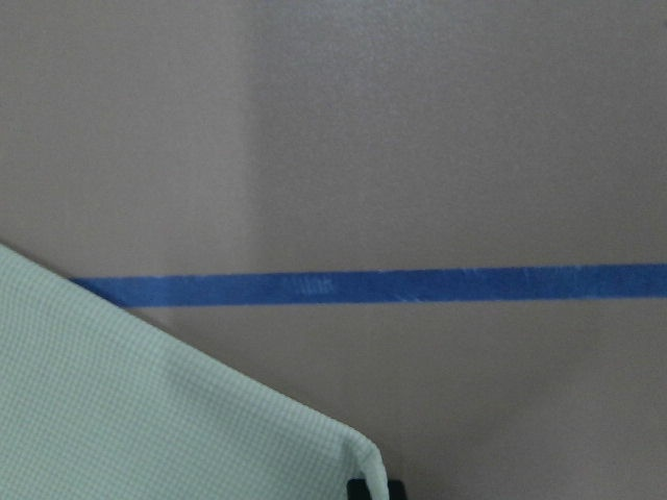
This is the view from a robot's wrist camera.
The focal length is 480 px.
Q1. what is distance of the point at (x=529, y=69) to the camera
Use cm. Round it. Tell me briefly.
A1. Relative to the camera, the point at (x=529, y=69) sits at a depth of 14 cm.

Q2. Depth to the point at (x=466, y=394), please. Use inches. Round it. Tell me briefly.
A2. The point at (x=466, y=394) appears at a camera distance of 6 in.

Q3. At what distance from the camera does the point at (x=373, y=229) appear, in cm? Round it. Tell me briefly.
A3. The point at (x=373, y=229) has a depth from the camera of 15 cm.

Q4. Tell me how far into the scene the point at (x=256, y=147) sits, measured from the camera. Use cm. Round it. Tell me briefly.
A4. From where the picture was taken, the point at (x=256, y=147) is about 15 cm away.

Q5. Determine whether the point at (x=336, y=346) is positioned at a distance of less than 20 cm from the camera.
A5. Yes

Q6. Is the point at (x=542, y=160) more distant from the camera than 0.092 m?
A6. Yes

